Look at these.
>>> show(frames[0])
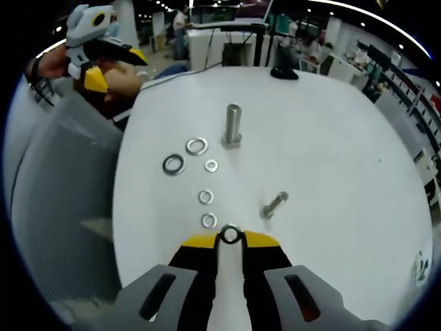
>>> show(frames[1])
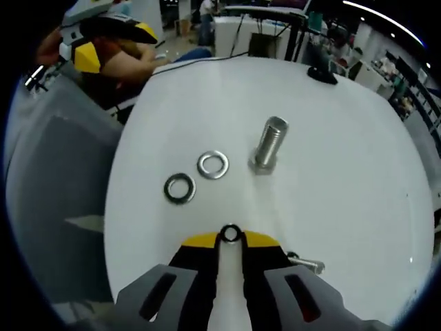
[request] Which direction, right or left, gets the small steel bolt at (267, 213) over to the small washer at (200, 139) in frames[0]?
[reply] Left
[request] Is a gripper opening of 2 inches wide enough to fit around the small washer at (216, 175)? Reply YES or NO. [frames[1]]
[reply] YES
